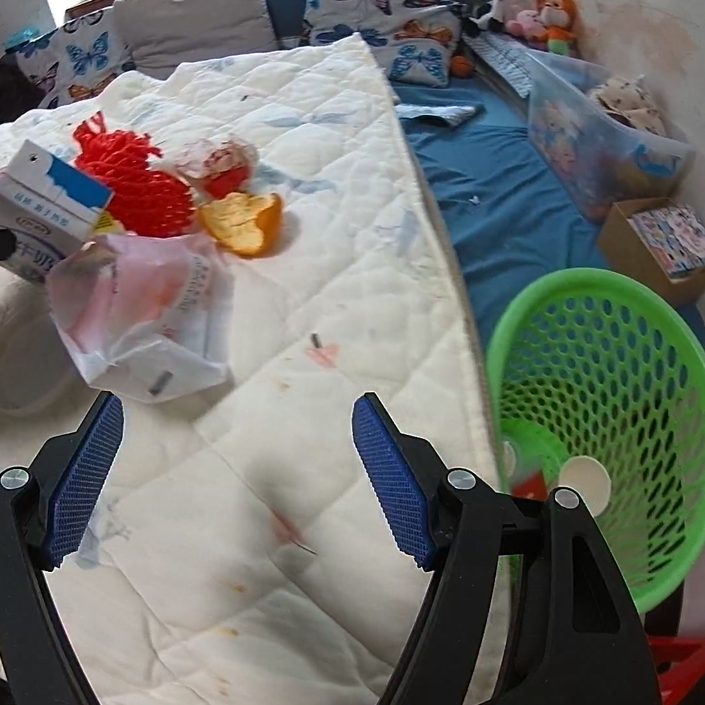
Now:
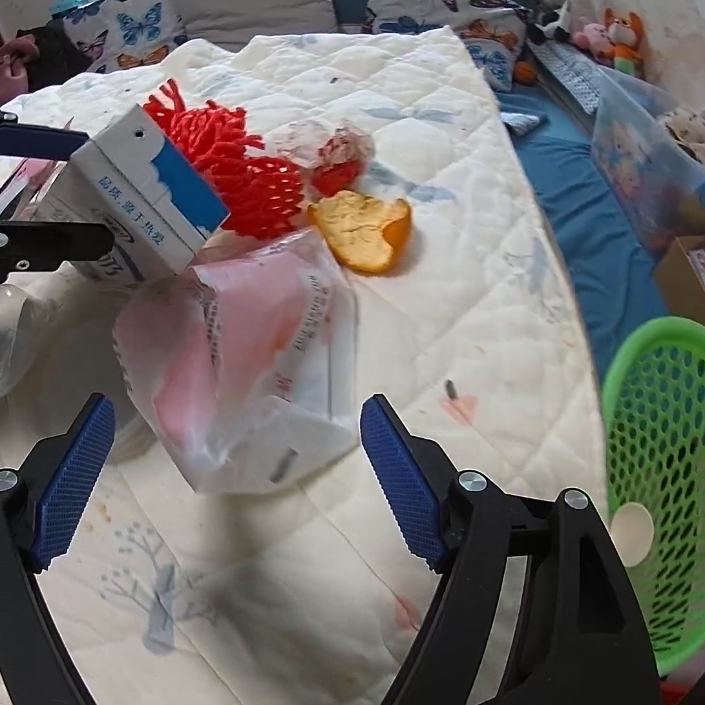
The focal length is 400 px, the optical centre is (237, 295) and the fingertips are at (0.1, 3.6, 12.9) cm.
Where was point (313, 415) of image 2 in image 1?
[189, 352]
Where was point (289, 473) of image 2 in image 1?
[166, 389]
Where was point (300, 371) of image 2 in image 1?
[183, 326]
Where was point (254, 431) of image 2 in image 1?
[137, 352]
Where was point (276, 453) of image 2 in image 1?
[155, 371]
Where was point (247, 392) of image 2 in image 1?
[134, 324]
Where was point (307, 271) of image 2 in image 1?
[191, 254]
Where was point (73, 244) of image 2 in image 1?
out of view
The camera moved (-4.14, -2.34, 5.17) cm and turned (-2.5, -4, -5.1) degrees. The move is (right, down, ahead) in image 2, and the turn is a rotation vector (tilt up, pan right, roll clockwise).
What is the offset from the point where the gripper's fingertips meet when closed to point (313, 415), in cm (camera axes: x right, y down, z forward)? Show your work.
Match in image 1: (189, 352)
Lens distortion: small
Corrected for the turn = (189, 352) rotated by (2.5, 4, 5.1) degrees = (213, 331)
Parallax in x = 213 - 313 = -100 px
Pixels from centre = 213 - 237 = -24 px
Depth = (focal length * move right - pixels from centre * move ahead) / parallax = (400 * (-4.14) - (-24) * 5.17) / (-100) = (-1656 - (-124.08)) / (-100) = -1531.92 / (-100) = 15.3 cm
Right of the camera ≈ 3.1 cm
Down from the camera ≈ 4.8 cm
From the fingertips = (right, down, depth) - fingertips = (3.1, 4.8, 15.3) - (0.1, 3.6, 12.9) = (3.0, 1.2, 2.4) cm
Between the fingers? no
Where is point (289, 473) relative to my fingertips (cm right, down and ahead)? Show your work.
Match in image 1: (166, 389)
Lens distortion: too large to triangulate
Estimated depth ≈ 14.4 cm
Right of the camera ≈ 2.0 cm
Down from the camera ≈ 6.9 cm
From the fingertips = (right, down, depth) - fingertips = (2.0, 6.9, 14.4) - (0.1, 3.6, 12.9) = (1.9, 3.3, 1.5) cm
Between the fingers? no
